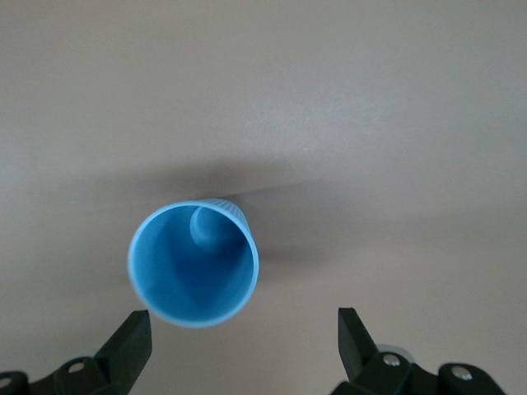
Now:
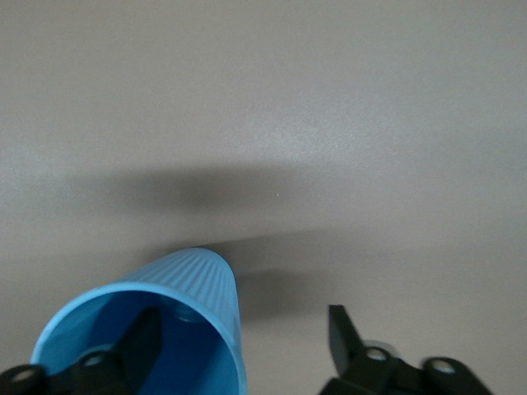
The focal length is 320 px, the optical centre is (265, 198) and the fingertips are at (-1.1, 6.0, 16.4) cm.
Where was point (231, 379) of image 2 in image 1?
[249, 270]
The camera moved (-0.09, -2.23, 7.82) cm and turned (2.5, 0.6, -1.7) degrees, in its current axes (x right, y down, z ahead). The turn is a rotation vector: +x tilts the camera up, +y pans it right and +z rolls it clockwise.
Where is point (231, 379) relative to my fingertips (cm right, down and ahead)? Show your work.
Same point in image 1: (249, 270)
Lens distortion: small
Without the rotation = (249, 270) rotated by (-2.5, -0.6, 1.7) degrees = (243, 284)
Shift in y = 284 - 379 = -95 px
Pixels from centre = 284 - 198 = 86 px
Depth = (focal length * move down - pixels from centre * move ahead) / shift = (320 * (-2.23) - 86 * 7.82) / (-95) = (-713.6 - 672.52) / (-95) = -1386.12 / (-95) = 14.6 cm
Right of the camera ~ -1.6 cm
Down from the camera ~ 8.4 cm
Offset = (right, down, depth) - fingertips = (-1.6, 8.4, 14.6) - (-1.1, 6.0, 16.4) = (-0.5, 2.4, -1.8) cm
Between the fingers? no
